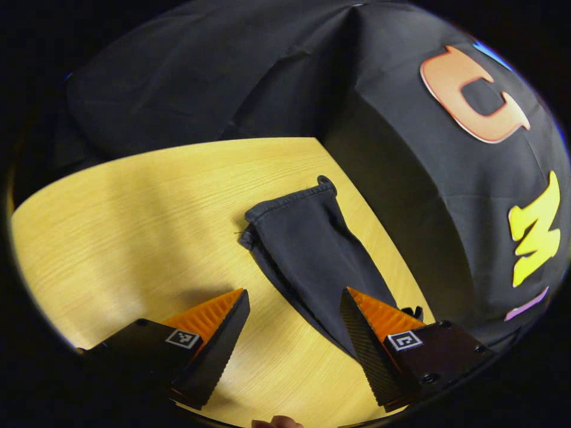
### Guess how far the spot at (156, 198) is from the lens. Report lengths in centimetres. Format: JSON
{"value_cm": 15.2}

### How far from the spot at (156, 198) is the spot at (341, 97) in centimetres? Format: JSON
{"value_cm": 43.5}

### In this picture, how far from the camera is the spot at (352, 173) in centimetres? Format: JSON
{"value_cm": 45.1}

